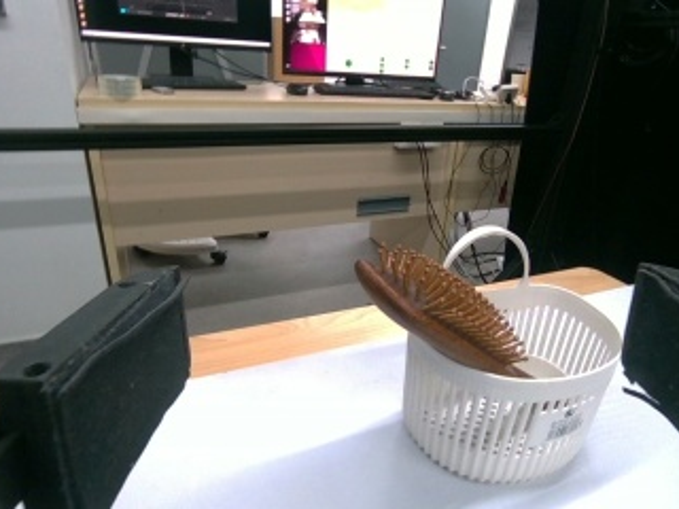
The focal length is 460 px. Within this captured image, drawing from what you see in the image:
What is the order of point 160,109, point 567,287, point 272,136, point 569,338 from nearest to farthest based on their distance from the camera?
point 569,338
point 567,287
point 272,136
point 160,109

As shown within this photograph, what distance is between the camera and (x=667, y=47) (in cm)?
125.7

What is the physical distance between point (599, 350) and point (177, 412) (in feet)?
1.106

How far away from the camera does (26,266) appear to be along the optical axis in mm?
1272

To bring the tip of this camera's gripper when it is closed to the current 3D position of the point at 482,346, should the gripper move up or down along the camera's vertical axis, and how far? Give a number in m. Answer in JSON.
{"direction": "down", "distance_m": 0.050}

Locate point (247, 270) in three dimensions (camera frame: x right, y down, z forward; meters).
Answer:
(-0.384, 0.067, 1.943)

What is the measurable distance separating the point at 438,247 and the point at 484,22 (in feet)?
11.969

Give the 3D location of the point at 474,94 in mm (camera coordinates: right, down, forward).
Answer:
(515, -612, 1737)

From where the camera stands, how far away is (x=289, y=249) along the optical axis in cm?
215.2

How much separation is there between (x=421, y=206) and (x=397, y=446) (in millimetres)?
1418

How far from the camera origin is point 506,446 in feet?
1.001

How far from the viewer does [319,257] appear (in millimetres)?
2091

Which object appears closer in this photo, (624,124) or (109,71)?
(624,124)

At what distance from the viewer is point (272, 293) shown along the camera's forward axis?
177.5cm

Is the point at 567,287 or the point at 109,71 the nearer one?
the point at 567,287

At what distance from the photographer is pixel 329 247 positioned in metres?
2.193

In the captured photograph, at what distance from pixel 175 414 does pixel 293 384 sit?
0.330 feet

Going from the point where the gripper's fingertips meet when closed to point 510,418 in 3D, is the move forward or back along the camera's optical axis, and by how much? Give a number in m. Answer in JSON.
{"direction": "forward", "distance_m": 0.180}

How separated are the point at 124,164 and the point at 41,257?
0.340 m

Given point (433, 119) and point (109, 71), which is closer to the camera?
point (433, 119)

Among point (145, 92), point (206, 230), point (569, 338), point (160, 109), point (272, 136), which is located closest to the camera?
point (569, 338)

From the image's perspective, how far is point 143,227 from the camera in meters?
1.380

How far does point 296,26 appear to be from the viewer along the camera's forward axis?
161.2cm

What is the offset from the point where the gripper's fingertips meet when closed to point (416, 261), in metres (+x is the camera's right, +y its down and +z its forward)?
(0.035, -0.003, 0.175)

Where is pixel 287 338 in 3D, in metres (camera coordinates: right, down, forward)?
(-0.057, 0.092, 0.508)

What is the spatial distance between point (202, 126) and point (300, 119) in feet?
1.287

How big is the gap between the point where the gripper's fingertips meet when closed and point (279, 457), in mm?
275
